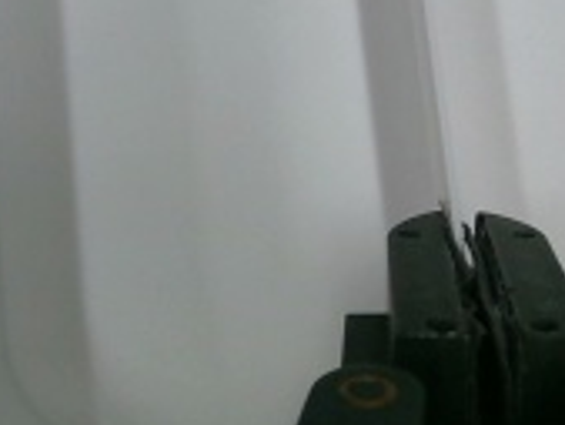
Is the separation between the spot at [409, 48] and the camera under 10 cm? No.
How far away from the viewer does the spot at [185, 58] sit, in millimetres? Around 201 mm.
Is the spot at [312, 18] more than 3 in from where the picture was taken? Yes.
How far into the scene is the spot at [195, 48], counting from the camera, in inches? It's roughly 7.9 in from the lens.
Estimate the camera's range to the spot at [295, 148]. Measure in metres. It's roughly 0.192 m from the lens.
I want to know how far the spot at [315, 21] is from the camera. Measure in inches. That's 7.7 in.
